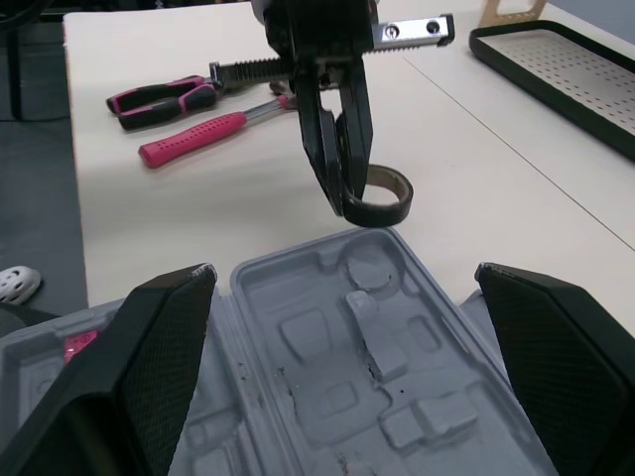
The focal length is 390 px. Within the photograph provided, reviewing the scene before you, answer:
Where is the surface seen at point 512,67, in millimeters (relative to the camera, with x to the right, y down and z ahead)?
(234, -207, 464)

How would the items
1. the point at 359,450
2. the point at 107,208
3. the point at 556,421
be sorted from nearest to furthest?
1. the point at 556,421
2. the point at 359,450
3. the point at 107,208

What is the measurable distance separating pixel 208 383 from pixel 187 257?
0.096 meters

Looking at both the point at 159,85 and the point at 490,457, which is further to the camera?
the point at 159,85

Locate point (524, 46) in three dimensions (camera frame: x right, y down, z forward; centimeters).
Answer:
(27.7, -26.0, 51.5)

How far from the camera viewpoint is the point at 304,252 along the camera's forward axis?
0.258 meters

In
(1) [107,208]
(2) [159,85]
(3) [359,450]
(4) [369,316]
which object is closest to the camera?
(3) [359,450]

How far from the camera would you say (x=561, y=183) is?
35.7cm

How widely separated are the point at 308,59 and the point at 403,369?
0.167m

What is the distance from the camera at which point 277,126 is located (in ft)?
1.233

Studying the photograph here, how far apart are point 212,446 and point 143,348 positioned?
0.148 m

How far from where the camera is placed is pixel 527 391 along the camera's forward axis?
0.261 ft

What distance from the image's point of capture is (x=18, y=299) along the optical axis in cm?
96.1

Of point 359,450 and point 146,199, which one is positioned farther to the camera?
point 146,199

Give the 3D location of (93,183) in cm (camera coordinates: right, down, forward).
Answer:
(-18.1, -4.5, 31.1)

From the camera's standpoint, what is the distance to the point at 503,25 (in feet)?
1.738

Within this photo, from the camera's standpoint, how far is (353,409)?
20.2 cm

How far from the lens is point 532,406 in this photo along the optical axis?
7.8 cm

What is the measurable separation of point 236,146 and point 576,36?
50.9 cm

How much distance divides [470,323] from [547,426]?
0.166m

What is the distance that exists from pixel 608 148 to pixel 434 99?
187 mm

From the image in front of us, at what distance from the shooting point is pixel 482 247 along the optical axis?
11.52 inches

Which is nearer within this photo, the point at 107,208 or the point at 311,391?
the point at 311,391
